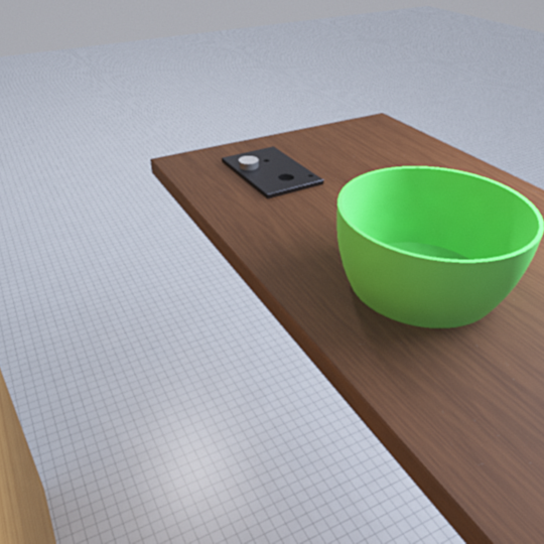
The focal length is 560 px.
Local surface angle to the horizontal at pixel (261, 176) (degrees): 0
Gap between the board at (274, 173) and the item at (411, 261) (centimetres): 18.0
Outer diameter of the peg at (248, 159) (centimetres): 3.3
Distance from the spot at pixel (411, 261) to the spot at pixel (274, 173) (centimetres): 41.7
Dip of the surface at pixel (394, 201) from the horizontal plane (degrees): 80
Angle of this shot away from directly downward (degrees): 55
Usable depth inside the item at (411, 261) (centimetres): 9.9
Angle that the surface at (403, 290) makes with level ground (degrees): 79
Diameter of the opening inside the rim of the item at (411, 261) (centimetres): 21.0
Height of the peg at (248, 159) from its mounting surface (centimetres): 1.1
